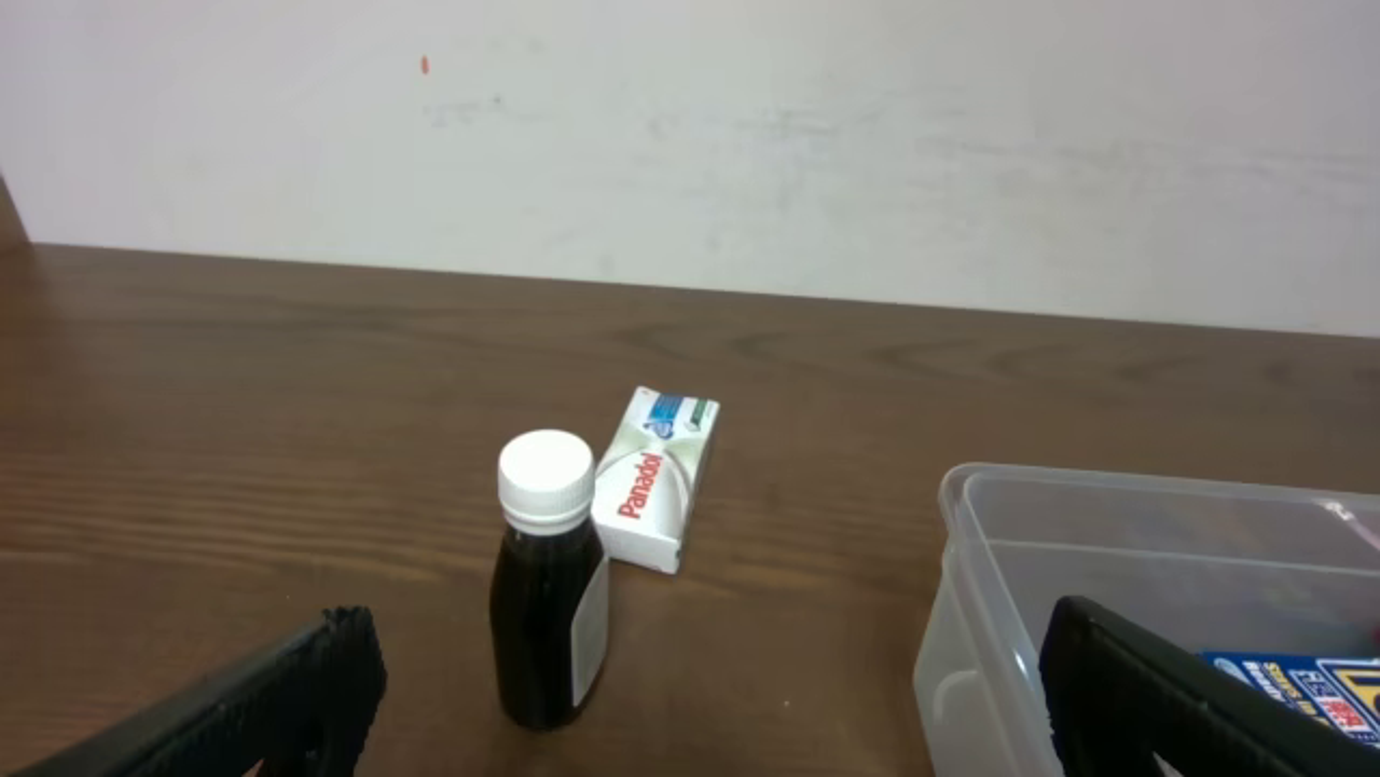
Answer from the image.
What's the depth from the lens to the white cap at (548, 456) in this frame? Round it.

Estimated at 22 centimetres.

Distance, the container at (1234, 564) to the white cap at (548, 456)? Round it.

Around 26 centimetres.

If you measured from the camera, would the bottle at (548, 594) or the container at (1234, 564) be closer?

That would be the bottle.

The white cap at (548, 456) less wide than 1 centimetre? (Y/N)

N

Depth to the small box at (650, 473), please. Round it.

Estimated at 35 centimetres.

